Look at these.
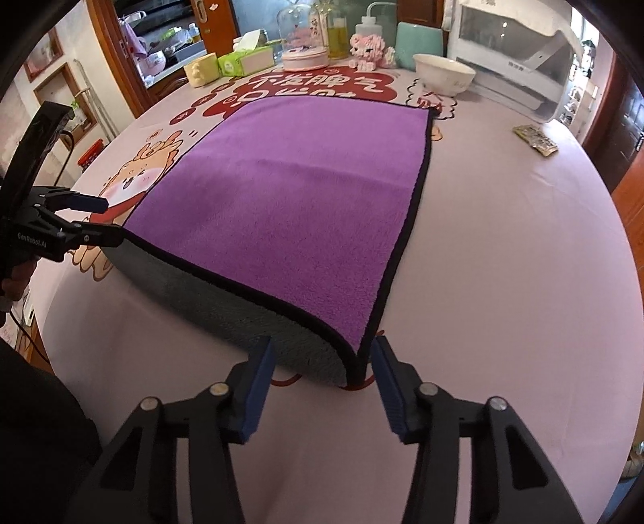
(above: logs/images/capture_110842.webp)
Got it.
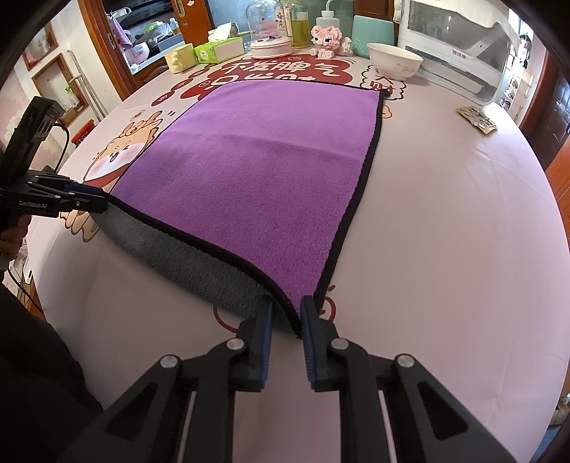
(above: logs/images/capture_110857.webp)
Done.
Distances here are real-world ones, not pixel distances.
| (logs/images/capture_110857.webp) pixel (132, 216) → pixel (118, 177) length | 13.1 cm |
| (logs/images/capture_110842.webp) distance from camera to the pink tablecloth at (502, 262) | 16.1 cm |
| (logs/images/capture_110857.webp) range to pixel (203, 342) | 13.7 cm |
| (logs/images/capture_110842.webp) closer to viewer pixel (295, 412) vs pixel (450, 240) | Pixel (295, 412) |
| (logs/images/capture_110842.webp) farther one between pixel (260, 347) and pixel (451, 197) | Pixel (451, 197) |
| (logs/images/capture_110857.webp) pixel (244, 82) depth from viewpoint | 30.5 cm |
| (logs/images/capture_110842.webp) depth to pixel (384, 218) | 18.3 cm |
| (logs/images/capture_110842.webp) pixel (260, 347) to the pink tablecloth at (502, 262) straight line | 18.8 cm |
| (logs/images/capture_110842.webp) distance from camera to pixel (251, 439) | 12.4 cm |
